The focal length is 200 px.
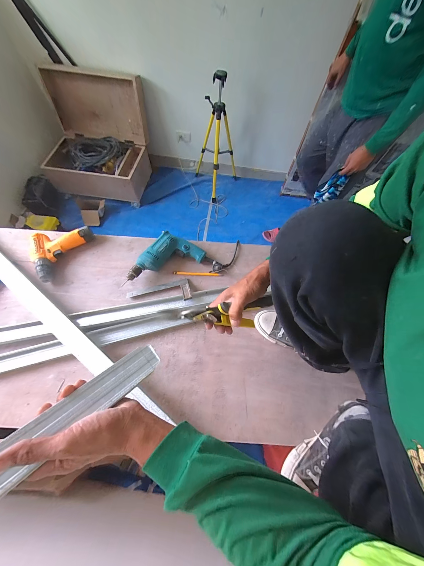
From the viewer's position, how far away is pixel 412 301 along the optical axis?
19.4 centimetres

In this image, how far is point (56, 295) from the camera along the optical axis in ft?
2.066

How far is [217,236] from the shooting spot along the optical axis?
1.550 m

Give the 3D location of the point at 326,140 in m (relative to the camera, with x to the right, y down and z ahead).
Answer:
(0.614, -0.760, 1.051)

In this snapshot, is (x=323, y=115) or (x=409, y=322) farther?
(x=323, y=115)

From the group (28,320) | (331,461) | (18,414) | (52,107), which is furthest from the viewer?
(52,107)

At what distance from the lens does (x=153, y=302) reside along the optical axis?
614 mm

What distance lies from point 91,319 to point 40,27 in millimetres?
1759

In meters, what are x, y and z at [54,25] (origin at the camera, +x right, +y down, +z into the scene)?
(-0.885, -1.445, 1.106)

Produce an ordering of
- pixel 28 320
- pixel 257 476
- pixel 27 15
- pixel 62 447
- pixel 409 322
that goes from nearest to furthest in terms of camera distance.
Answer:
pixel 409 322 < pixel 62 447 < pixel 257 476 < pixel 28 320 < pixel 27 15

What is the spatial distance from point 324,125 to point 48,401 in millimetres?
1578

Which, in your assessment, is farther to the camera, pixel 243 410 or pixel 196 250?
pixel 196 250

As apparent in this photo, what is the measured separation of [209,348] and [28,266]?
676mm

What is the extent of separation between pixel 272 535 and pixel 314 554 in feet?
0.136

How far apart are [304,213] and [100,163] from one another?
64.33 inches

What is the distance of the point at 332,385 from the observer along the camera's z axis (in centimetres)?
55.8

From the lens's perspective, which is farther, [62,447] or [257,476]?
[257,476]

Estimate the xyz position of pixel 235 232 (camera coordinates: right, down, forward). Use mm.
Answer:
(192, -406, 1583)

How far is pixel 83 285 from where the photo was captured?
2.113ft

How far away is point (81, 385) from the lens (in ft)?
0.951

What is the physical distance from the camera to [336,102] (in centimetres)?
107.1

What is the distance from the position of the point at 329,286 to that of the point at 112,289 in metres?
0.625

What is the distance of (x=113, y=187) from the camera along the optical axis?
1.439 m
